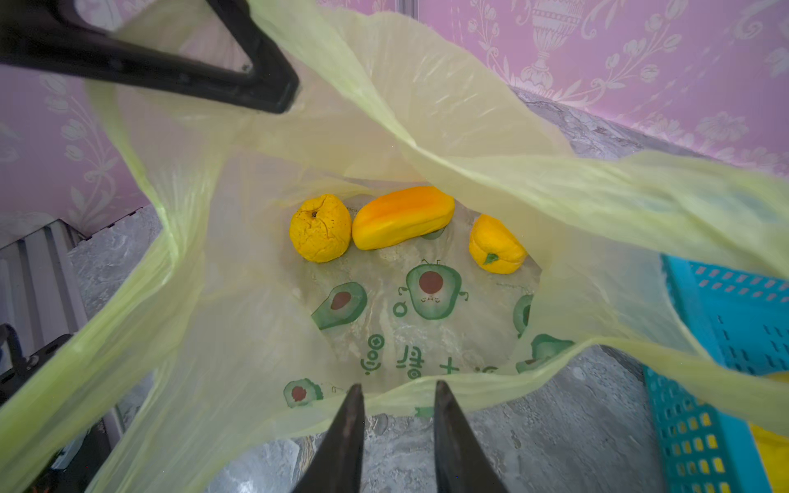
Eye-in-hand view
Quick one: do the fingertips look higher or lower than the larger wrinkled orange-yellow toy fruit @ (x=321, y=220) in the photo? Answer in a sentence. The fingertips are lower in the photo.
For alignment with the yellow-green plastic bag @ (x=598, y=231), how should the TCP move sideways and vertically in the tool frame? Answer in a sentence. In the plane at right angles to the fingers, the tool must move to align with the yellow-green plastic bag by 58 mm to the right and 54 mm up.
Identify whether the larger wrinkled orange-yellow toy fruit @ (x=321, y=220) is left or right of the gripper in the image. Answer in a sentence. To center on the larger wrinkled orange-yellow toy fruit @ (x=321, y=220), the arm must translate left.
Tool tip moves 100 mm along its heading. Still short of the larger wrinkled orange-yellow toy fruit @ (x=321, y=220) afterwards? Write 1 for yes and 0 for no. 1
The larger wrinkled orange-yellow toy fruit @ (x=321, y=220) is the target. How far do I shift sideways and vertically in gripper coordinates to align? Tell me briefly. Go 75 mm to the left and 26 mm down.
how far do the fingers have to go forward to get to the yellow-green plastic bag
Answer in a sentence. The axial distance from the jaws to the yellow-green plastic bag is 8 mm.
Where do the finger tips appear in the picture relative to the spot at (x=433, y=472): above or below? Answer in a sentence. In the picture, the finger tips are above the spot at (x=433, y=472).
